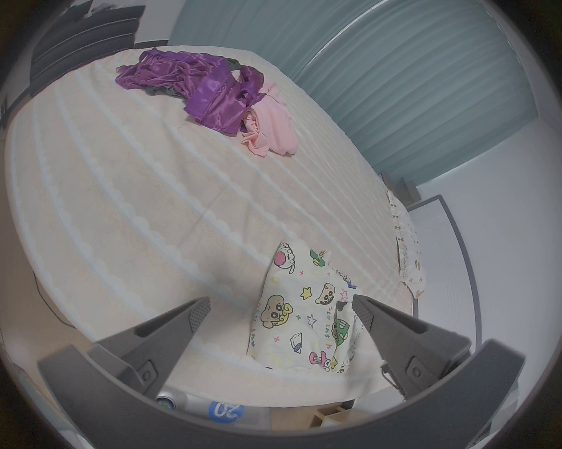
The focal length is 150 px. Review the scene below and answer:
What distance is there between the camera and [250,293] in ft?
0.701

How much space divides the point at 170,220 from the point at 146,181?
0.073 metres

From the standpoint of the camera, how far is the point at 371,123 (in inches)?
43.25

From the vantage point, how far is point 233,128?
0.940 feet

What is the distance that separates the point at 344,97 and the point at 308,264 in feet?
4.899

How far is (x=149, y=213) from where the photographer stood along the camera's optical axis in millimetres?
166

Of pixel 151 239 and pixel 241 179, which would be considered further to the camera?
pixel 241 179

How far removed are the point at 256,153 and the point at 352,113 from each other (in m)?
1.344

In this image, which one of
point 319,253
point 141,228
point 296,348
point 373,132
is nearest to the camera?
point 141,228

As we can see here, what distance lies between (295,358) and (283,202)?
0.283m

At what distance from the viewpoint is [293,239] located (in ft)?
0.993

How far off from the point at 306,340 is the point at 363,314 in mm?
158

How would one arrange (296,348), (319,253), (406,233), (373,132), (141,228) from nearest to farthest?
(141,228), (296,348), (319,253), (406,233), (373,132)

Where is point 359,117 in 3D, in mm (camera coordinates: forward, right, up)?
(1097, 722, 973)

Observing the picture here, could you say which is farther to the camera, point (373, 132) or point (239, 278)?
point (373, 132)

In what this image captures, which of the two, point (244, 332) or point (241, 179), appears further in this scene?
point (241, 179)

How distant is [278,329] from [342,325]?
13.4 centimetres

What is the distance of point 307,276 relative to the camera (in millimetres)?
249

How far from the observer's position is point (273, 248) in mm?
268

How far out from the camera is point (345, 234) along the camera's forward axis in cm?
43.3

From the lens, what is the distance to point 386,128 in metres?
1.074

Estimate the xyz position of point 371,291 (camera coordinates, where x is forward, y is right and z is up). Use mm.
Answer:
(425, 298, -218)

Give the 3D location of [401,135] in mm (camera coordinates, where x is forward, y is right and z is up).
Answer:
(1053, 1134, 837)
